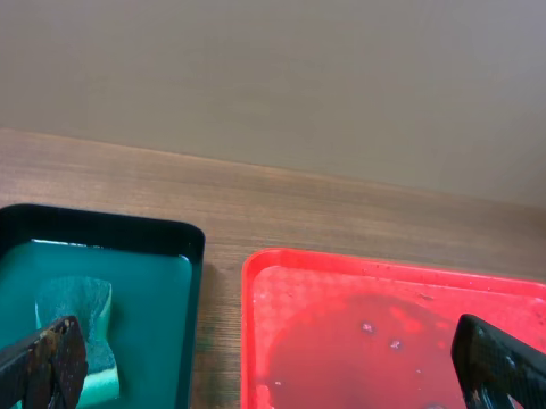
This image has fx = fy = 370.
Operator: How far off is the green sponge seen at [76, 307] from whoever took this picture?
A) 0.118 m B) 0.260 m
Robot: B
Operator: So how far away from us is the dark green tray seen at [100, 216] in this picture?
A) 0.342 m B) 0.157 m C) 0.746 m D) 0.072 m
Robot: A
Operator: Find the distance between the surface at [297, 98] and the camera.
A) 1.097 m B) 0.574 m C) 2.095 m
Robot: B
